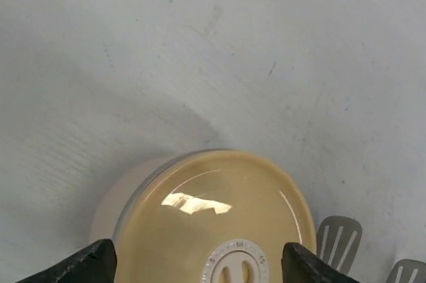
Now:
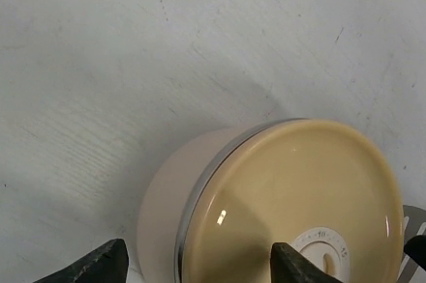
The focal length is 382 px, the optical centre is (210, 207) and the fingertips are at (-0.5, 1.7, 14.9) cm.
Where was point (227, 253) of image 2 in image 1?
[152, 261]
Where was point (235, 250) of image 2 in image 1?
[159, 258]
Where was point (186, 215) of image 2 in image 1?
[117, 231]
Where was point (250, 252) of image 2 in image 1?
[174, 261]
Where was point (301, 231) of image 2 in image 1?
[220, 242]
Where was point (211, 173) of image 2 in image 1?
[137, 196]
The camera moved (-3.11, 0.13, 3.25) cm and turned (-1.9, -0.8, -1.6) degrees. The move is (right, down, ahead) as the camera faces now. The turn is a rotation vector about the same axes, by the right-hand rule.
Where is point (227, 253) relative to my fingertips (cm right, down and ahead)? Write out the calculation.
Same point in image 1: (152, 261)
Lens distortion: small
With the camera's turn undone = (152, 261) rotated by (1.9, 0.8, 1.6) degrees = (156, 246)
Parallax in x = 156 − 227 = -71 px
Pixels from centre = 156 − 210 = -54 px
Depth = (focal length × move right − pixels from centre × move ahead) / parallax = (382 × (-3.11) − (-54) × 3.25) / (-71) = (-1188.02 − (-175.5)) / (-71) = -1012.52 / (-71) = 14.3 cm
Right of the camera = (x − centre x) × depth / focal length = (227 − 210) × 14.3 / 382 = 0.6 cm
Down from the camera = (y − centre y) × depth / focal length = (253 − 207) × 14.3 / 382 = 1.7 cm
Offset = (right, down, depth) − fingertips = (0.6, 1.7, 14.3) − (-0.5, 1.7, 14.9) = (1.1, 0.0, -0.6) cm
Is that point where the fingertips would close? yes
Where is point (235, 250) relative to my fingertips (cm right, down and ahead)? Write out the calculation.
Same point in image 1: (159, 258)
Lens distortion: small
With the camera's turn undone = (159, 258) rotated by (1.9, 0.8, 1.6) degrees = (163, 244)
Parallax in x = 163 − 235 = -72 px
Pixels from centre = 163 − 210 = -47 px
Depth = (focal length × move right − pixels from centre × move ahead) / parallax = (382 × (-3.11) − (-47) × 3.25) / (-72) = (-1188.02 − (-152.75)) / (-72) = -1035.27 / (-72) = 14.4 cm
Right of the camera = (x − centre x) × depth / focal length = (235 − 210) × 14.4 / 382 = 0.9 cm
Down from the camera = (y − centre y) × depth / focal length = (250 − 207) × 14.4 / 382 = 1.6 cm
Offset = (right, down, depth) − fingertips = (0.9, 1.6, 14.4) − (-0.5, 1.7, 14.9) = (1.4, -0.1, -0.5) cm
Is that point where the fingertips would close? yes
